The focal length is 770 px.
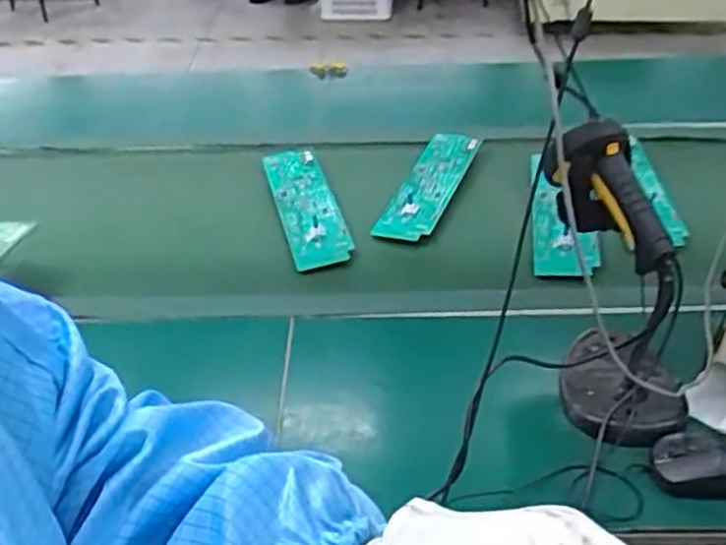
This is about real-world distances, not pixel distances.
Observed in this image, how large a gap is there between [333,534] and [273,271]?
799 millimetres

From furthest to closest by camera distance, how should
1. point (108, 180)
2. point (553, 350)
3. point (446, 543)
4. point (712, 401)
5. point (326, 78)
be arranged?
1. point (326, 78)
2. point (108, 180)
3. point (553, 350)
4. point (712, 401)
5. point (446, 543)

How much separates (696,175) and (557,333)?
0.466 meters

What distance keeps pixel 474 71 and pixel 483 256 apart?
631 millimetres

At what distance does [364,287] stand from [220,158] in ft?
1.420

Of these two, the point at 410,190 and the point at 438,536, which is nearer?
the point at 438,536

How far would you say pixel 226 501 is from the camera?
262 millimetres

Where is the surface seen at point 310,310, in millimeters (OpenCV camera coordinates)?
(-65, 47, 948)

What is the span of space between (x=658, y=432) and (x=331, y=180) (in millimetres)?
645

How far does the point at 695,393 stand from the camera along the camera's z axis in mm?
809

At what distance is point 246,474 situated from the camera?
0.270m

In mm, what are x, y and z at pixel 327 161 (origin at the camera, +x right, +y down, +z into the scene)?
(-59, -181, 1256)

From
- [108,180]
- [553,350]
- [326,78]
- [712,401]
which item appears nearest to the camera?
[712,401]

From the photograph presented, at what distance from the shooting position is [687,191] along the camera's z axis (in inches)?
47.82

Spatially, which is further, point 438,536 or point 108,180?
point 108,180

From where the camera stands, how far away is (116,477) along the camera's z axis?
0.950ft

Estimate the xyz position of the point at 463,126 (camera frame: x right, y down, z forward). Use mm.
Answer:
(188, -272, 1433)

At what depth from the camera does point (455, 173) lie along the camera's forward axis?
115.5cm

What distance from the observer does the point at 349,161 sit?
1247mm

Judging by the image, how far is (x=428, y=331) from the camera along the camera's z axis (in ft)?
3.079

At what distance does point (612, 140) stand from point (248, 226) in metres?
0.576

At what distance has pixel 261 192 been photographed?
1.173 meters

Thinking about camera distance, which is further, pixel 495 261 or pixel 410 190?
pixel 410 190
